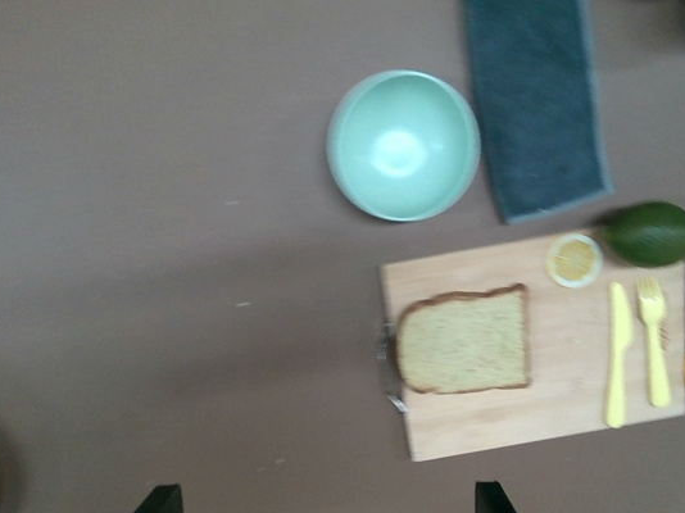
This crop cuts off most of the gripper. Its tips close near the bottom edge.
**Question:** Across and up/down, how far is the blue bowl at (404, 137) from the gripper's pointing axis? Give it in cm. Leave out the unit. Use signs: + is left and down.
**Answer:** (-5.5, -19.2)

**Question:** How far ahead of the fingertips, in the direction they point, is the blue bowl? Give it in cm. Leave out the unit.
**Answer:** 35.6

